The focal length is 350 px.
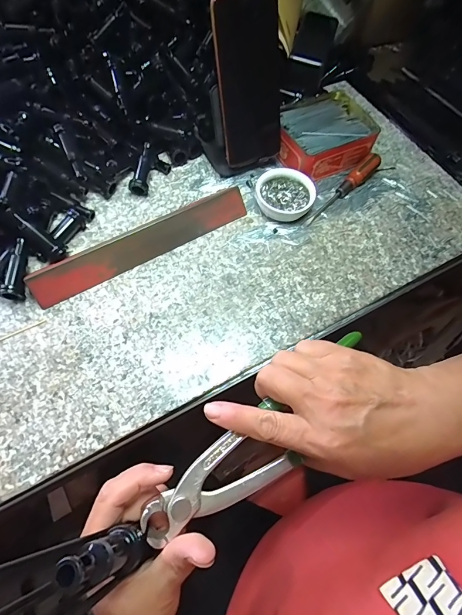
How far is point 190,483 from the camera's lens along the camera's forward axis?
22.4 cm

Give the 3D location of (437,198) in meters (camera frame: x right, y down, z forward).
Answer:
(0.284, -0.151, 0.480)

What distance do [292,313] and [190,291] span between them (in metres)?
0.116

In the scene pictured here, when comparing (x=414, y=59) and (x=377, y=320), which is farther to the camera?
(x=377, y=320)

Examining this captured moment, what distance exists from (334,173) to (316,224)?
0.099 m

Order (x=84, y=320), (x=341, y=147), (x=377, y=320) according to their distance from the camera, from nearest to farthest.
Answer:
(x=84, y=320) → (x=341, y=147) → (x=377, y=320)

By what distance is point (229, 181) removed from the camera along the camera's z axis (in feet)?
1.537

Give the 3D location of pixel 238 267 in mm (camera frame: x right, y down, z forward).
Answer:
(9, -47, 409)

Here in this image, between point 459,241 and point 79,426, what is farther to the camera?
point 459,241

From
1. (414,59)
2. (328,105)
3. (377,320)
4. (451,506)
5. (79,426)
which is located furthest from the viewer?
(377,320)

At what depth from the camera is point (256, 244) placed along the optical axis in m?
0.425

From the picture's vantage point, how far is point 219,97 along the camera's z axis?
0.404 m

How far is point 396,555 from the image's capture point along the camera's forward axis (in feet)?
0.757

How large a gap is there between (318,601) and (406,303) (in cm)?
77.6

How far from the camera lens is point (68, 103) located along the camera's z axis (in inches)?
17.43

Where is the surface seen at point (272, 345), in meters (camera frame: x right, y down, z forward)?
(0.043, 0.040, 0.364)

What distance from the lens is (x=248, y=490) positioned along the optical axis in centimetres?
23.3

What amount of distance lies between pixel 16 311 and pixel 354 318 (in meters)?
0.369

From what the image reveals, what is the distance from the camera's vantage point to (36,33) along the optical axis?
16.82 inches

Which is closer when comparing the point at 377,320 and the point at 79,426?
the point at 79,426

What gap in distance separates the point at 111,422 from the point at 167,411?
52 mm

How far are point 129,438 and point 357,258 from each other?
1.062 feet

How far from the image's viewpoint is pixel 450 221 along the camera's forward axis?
0.464 m
